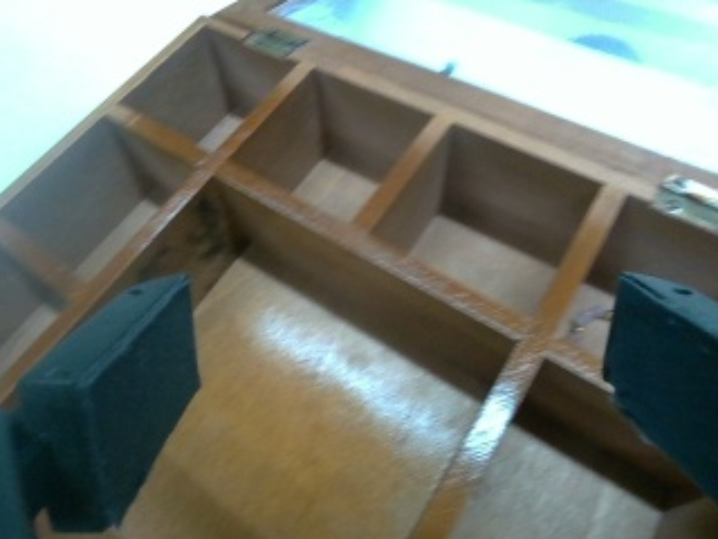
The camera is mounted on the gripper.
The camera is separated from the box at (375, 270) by 0.16 m.
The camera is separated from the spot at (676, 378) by 0.08 m.
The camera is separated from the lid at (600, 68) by 0.25 m.
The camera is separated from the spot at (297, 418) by 0.18 m.
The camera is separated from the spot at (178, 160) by 0.19 m.
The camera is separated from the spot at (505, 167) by 0.18 m.
